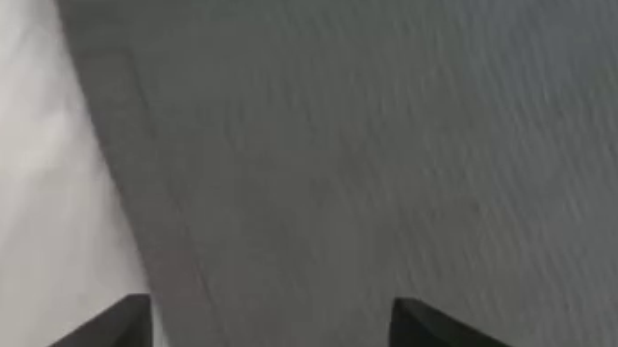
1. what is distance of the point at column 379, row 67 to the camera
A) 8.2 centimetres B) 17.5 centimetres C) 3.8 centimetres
B)
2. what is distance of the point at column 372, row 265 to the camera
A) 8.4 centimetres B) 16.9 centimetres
B)
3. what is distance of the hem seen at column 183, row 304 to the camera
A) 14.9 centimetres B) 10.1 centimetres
A)
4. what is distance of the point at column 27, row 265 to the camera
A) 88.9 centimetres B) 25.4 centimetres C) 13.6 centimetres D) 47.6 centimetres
C)
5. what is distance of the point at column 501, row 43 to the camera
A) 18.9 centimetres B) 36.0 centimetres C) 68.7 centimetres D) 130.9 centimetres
A)
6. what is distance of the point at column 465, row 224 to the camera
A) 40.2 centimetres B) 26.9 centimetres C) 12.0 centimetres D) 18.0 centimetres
D)
